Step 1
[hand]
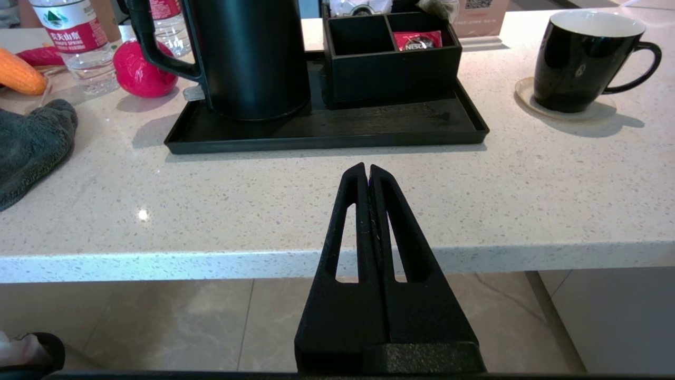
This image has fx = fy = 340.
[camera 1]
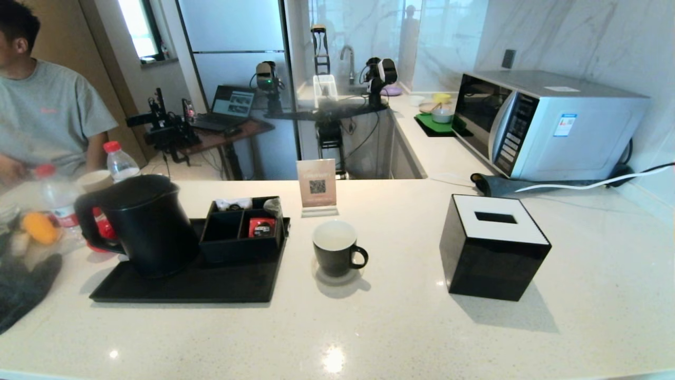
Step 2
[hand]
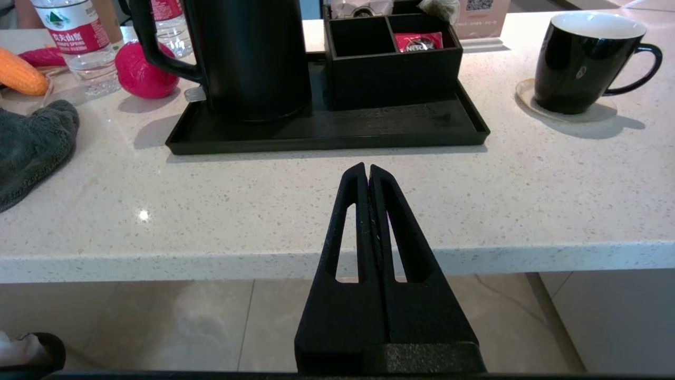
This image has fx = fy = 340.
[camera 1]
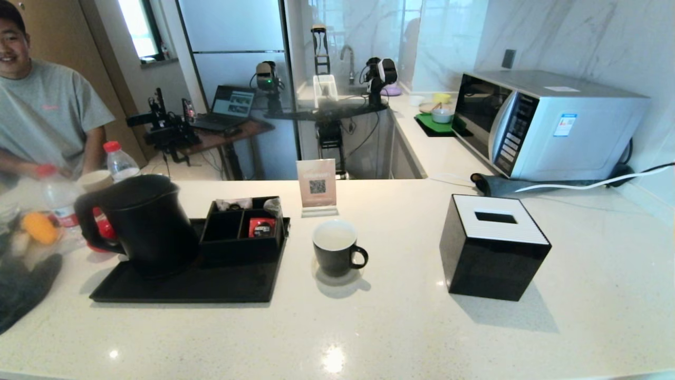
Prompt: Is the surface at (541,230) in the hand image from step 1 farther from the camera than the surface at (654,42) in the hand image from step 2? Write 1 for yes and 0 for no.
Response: 0

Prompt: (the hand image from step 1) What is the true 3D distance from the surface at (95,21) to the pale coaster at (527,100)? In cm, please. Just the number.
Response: 58.2

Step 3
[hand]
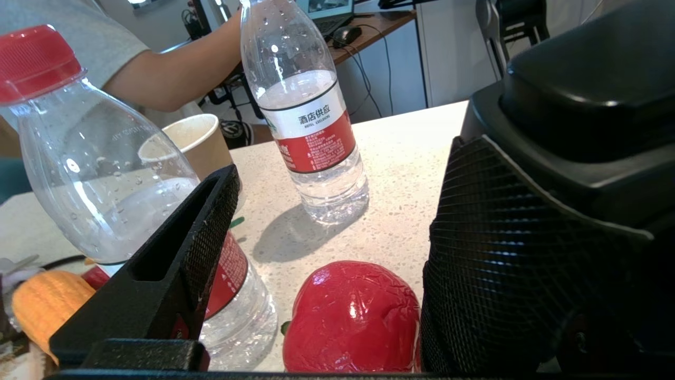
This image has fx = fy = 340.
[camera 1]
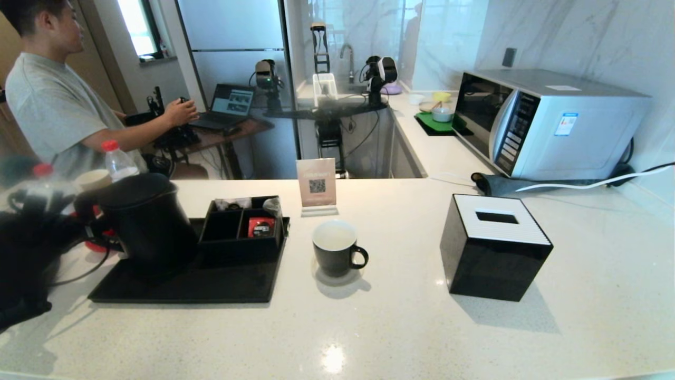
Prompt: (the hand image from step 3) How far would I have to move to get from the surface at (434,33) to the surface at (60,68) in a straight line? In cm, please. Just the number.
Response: 154.6

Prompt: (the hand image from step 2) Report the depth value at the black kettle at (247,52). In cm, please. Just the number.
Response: 37.3

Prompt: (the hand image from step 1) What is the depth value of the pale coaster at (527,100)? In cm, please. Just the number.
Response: 43.3

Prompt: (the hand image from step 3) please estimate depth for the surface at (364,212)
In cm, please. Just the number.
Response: 31.8

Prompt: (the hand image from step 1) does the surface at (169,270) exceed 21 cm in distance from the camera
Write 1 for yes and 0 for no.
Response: 1

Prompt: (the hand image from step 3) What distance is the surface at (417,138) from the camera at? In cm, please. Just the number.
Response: 38.7

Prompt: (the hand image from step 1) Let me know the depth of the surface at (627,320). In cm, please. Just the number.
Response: 77.9

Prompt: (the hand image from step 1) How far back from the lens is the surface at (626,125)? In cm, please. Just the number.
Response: 38.9

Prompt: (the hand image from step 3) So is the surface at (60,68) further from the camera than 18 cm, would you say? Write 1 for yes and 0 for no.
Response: 0

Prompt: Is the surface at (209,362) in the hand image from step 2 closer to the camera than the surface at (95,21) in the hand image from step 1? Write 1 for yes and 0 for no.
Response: 0

